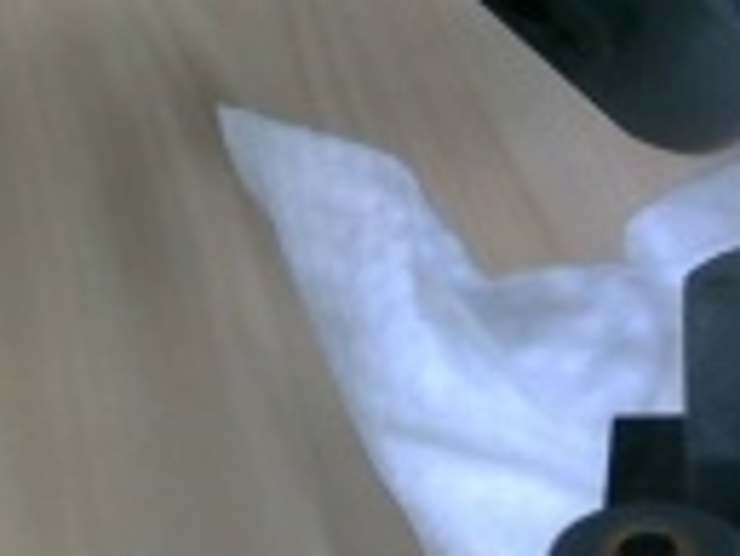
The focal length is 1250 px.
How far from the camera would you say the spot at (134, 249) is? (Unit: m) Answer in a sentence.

It's 0.234 m away.

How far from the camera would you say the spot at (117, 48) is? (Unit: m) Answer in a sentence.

It's 0.274 m away.

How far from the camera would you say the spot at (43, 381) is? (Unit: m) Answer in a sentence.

It's 0.222 m away.

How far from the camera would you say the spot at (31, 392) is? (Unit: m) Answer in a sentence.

It's 0.221 m away.

